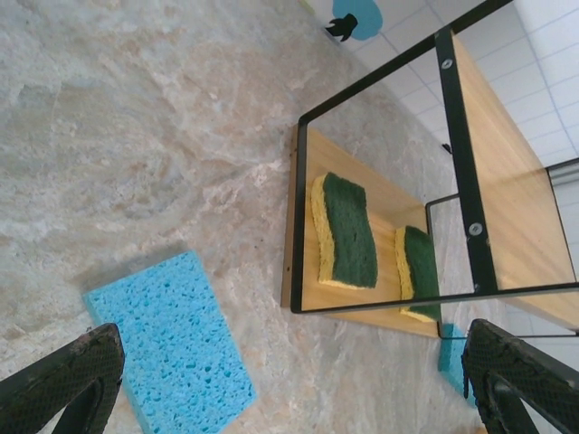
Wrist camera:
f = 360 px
**Question:** If the robot grabbed the light blue sponge located at (185, 380) when it meant to grab the floor sponge located at (348, 261), did it err to the left or right?
**Answer:** left

**Question:** If a scanner swept across the photo starting from its right edge, which would it reach first, the floor sponge located at (348, 261) or the light blue sponge located at (185, 380)?
**Answer:** the floor sponge

**Question:** In a top-to-bottom list of what's in the photo, would the light blue sponge located at (185, 380) be placed ahead of the floor sponge located at (348, 261)?
**Answer:** no

**Question:** If a scanner read this picture from top to bottom, which of the floor sponge located at (348, 261) or the light blue sponge located at (185, 380) would get scanned last?
**Answer:** the light blue sponge

**Question:** Is `depth(the floor sponge located at (348, 261)) - depth(the light blue sponge located at (185, 380))` positive or negative?
**Answer:** positive

**Question:** A shout from the camera bounces off each object. Which of the light blue sponge located at (185, 380) or the floor sponge located at (348, 261) sends its echo back quicker?
**Answer:** the light blue sponge

